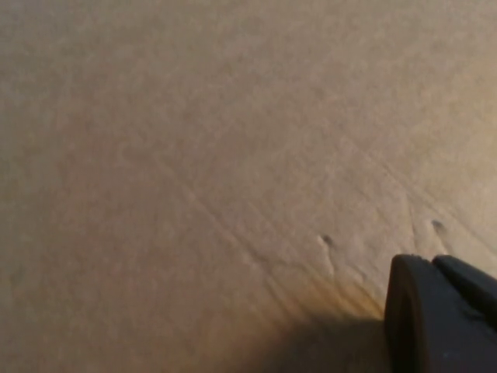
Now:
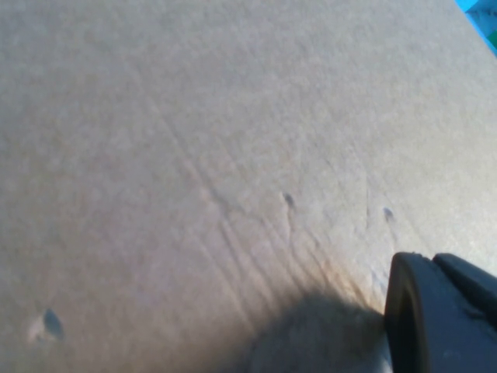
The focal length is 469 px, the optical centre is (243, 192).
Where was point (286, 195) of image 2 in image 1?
[324, 236]
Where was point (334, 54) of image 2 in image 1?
[351, 85]
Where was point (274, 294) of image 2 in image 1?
[327, 333]
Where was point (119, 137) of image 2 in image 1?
[165, 230]
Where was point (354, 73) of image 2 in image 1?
[376, 96]
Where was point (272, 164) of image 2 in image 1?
[305, 211]
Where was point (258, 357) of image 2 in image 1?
out of view
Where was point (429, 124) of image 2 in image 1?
[470, 119]
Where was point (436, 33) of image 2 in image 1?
[461, 21]
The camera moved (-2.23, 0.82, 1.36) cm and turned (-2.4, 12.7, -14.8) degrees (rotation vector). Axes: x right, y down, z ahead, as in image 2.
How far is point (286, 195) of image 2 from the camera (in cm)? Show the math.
Match in image 1: (324, 236)
Lens distortion: small
Without the rotation = (324, 236) rotated by (2.4, -12.7, 14.8) degrees = (209, 222)
Shift in x = 209 − 286 = -77 px
Pixels from centre = 209 − 243 = -34 px
Depth = (focal length × move right − pixels from centre × move ahead) ÷ shift = (469 × (-2.23) − (-34) × 1.36) ÷ (-77) = (-1045.87 − (-46.24)) ÷ (-77) = -999.63 ÷ (-77) = 13.0 cm
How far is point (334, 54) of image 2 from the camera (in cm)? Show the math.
Match in image 1: (351, 85)
Lens distortion: small
Without the rotation = (351, 85) rotated by (2.4, -12.7, 14.8) degrees = (272, 85)
Shift in x = 272 − 334 = -62 px
Pixels from centre = 272 − 243 = 29 px
Depth = (focal length × move right − pixels from centre × move ahead) ÷ shift = (469 × (-2.23) − 29 × 1.36) ÷ (-62) = (-1045.87 − 39.44) ÷ (-62) = -1085.31 ÷ (-62) = 17.5 cm
